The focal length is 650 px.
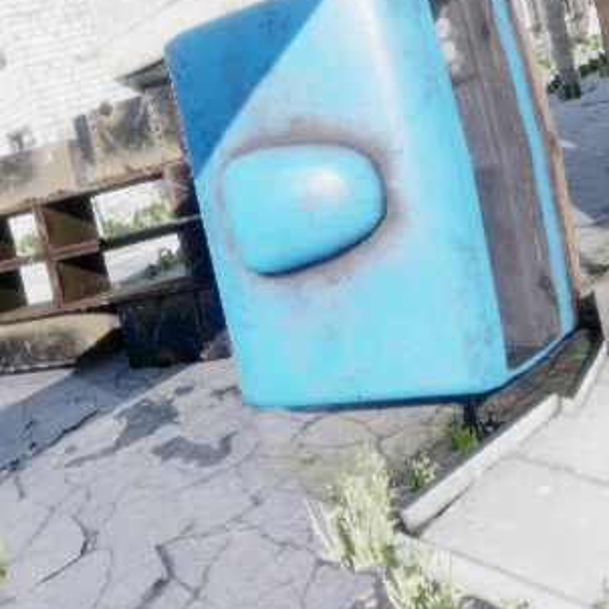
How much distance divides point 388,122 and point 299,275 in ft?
3.77

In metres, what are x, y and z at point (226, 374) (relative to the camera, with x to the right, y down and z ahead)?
(-0.85, 0.69, 7.00)

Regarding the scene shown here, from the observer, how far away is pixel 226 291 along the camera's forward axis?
4594 mm

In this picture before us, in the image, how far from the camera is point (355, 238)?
3.99 meters

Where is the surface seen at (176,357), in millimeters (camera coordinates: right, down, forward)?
(-1521, 576, 7601)

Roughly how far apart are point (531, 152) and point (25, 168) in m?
6.04

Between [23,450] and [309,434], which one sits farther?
[23,450]

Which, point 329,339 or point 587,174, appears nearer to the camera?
point 329,339

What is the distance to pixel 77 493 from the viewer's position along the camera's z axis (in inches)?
219

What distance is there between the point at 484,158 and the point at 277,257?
188cm

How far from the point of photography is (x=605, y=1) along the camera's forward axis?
4.32 metres

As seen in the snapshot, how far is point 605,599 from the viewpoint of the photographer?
11.1 ft

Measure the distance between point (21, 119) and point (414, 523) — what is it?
19.4m

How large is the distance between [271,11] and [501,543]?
134 inches

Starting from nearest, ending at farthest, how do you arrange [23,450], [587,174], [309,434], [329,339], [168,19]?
1. [329,339]
2. [309,434]
3. [23,450]
4. [587,174]
5. [168,19]

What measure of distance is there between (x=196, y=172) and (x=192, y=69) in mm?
716

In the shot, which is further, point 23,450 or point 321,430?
point 23,450

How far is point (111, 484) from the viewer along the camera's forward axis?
5.54m

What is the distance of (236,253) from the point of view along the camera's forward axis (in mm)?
4462

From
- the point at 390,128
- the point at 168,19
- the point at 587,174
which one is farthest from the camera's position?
the point at 168,19

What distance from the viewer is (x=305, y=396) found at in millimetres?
4516

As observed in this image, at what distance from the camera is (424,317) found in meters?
4.13

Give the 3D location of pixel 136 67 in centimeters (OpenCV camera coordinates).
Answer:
(-506, -711, 1815)
